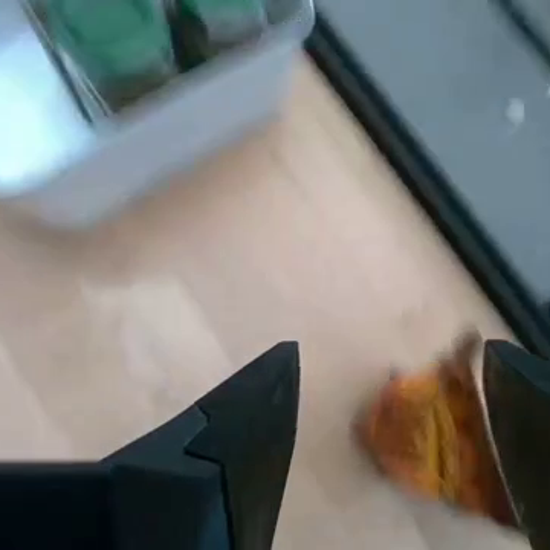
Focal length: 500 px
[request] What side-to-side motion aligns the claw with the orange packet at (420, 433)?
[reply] Right 0.9 inches.
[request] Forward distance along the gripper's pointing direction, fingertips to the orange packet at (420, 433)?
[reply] 3.2 inches.
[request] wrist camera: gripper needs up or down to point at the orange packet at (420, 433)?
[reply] Down.
